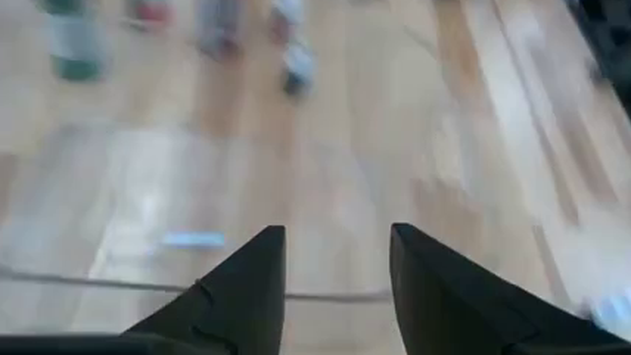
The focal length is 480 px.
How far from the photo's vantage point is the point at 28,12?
387 mm

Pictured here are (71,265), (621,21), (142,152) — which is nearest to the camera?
(71,265)

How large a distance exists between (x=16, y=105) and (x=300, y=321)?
0.816 ft

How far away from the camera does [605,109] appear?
47.0cm

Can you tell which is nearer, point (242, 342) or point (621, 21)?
point (242, 342)

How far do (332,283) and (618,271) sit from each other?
22.0 centimetres

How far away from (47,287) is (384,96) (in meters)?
0.291

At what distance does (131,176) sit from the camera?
0.313 metres

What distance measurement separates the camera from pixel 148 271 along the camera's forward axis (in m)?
0.276

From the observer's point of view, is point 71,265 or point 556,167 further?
point 556,167

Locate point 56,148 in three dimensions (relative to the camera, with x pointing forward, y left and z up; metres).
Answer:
(0.314, 0.175, 0.020)

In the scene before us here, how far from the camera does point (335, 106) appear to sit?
0.394 metres

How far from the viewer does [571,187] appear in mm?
398

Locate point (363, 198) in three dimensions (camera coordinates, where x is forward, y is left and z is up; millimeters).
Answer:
(344, -34, -15)

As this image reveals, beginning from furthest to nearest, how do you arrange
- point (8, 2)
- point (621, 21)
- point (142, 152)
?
point (621, 21), point (8, 2), point (142, 152)

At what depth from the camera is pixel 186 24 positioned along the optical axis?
1.372ft

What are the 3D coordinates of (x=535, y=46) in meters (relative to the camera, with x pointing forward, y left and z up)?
(0.513, -0.235, 0.141)

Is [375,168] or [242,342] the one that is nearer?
[242,342]

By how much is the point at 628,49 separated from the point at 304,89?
40.1cm

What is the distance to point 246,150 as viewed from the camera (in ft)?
1.137

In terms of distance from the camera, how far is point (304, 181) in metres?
0.341

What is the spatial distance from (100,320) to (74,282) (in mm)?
28

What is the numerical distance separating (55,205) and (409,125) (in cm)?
27.0
